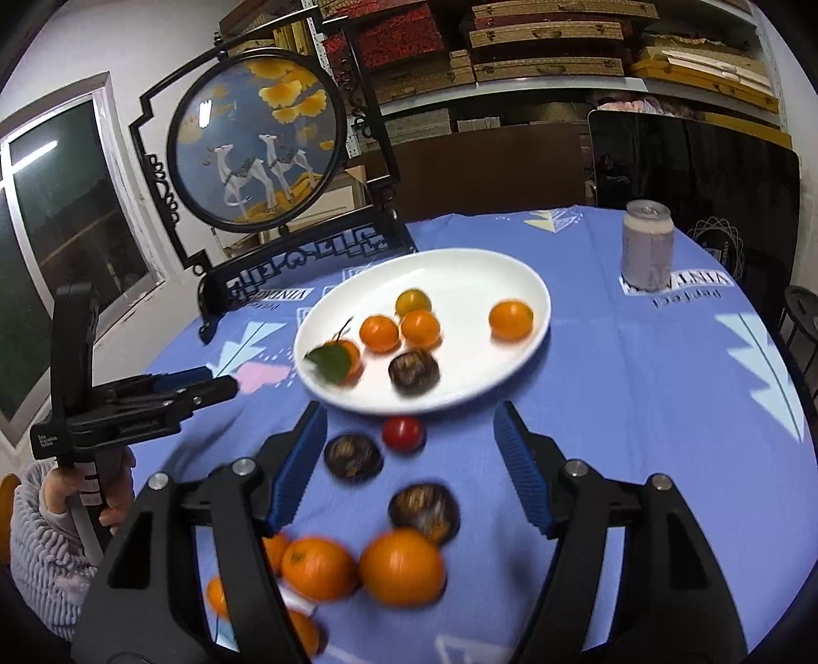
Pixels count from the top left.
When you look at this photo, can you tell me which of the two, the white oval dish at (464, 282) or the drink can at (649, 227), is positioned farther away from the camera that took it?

The white oval dish is the farther one.

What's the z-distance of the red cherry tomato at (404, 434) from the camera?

It's roughly 8.0 in from the lens.

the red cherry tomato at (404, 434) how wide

It measures about 1.2 in.

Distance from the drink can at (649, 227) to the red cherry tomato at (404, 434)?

My estimate is 12.0 in.

